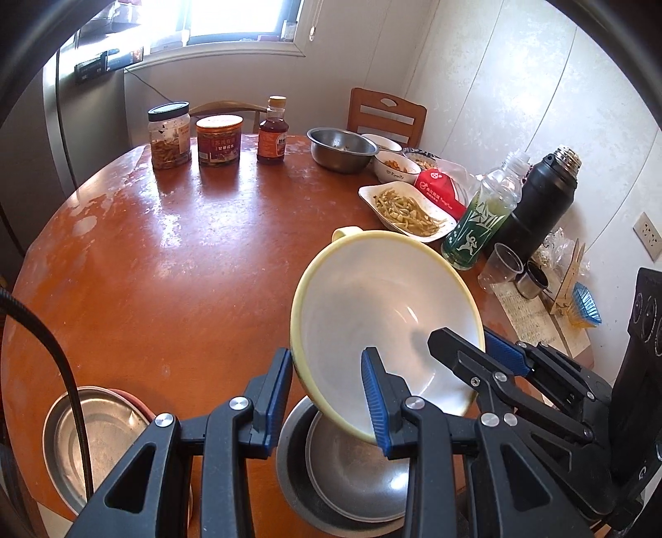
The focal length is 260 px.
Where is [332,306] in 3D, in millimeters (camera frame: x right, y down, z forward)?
(2, 9, 136)

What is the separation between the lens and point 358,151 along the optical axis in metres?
0.55

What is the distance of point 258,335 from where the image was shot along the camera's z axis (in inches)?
10.35

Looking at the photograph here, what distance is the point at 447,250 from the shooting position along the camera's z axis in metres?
0.40

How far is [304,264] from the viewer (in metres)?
0.34

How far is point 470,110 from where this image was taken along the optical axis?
0.76m

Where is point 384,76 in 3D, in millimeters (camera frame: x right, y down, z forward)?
(308, -1176, 1017)

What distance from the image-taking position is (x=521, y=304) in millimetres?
395

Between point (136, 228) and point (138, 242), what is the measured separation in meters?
0.04

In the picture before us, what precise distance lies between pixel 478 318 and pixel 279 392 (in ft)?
0.40

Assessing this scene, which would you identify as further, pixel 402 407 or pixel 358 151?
pixel 358 151

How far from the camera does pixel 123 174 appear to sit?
0.40 meters

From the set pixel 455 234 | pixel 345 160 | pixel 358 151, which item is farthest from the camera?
pixel 358 151

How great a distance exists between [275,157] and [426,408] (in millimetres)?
538

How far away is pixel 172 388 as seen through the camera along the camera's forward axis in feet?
0.67

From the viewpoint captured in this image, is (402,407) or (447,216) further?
(447,216)

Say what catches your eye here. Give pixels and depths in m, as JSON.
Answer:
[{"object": "yellow-rimmed white bowl", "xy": [381, 315], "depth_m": 0.157}, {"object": "plastic cup", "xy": [499, 265], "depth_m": 0.343}, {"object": "sauce bottle", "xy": [272, 130], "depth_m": 0.430}, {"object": "green bottle", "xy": [480, 224], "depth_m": 0.334}, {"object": "round wooden table", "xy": [166, 269], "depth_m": 0.284}, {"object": "black flask", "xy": [538, 207], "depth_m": 0.320}]

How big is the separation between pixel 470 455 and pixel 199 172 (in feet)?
1.87
